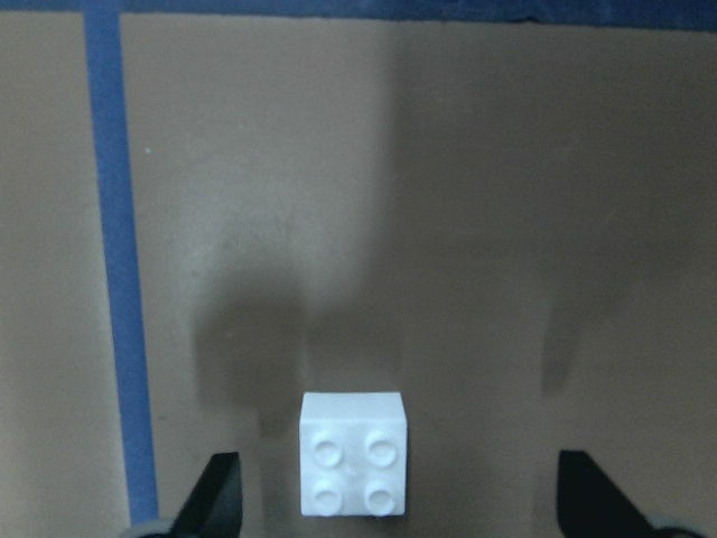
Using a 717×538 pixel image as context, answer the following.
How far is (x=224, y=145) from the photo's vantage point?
0.165 m

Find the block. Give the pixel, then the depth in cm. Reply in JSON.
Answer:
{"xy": [353, 469], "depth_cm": 16.3}

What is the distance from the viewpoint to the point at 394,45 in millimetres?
159

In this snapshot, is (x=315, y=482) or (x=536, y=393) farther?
(x=536, y=393)

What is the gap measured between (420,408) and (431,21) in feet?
0.418

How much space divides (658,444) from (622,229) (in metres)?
0.082

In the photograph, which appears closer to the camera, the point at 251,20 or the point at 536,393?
the point at 251,20

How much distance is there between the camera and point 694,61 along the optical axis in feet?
0.532

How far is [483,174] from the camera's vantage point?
16.7cm

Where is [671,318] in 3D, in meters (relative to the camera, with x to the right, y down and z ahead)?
(0.107, 0.016, 0.178)

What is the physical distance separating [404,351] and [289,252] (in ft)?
0.171

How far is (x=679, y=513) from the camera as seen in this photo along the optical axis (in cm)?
19.5

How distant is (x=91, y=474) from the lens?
18.5cm

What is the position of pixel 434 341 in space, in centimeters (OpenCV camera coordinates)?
(2.5, 2.4, 17.9)

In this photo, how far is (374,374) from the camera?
18.2 centimetres

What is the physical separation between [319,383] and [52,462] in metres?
0.099

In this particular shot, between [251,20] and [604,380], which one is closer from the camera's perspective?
[251,20]

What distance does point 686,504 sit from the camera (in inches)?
7.66
